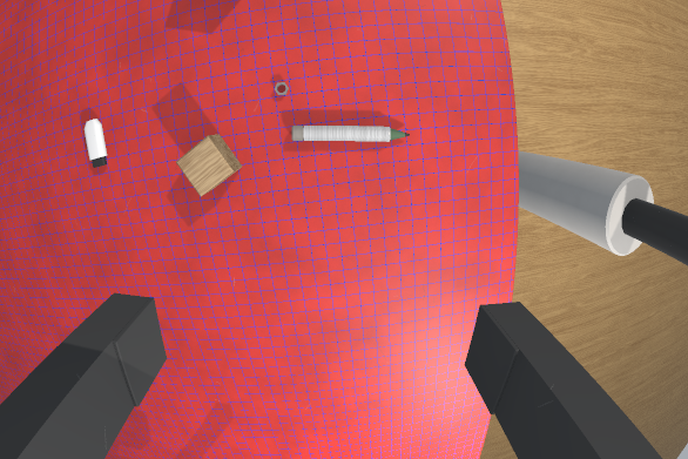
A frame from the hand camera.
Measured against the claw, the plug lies left.
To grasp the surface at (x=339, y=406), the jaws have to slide right.
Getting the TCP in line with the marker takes 1 inch right and 2 inches up.
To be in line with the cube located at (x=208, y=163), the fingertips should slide 3 inches left.
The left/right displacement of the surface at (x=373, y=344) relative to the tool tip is 2 inches right.
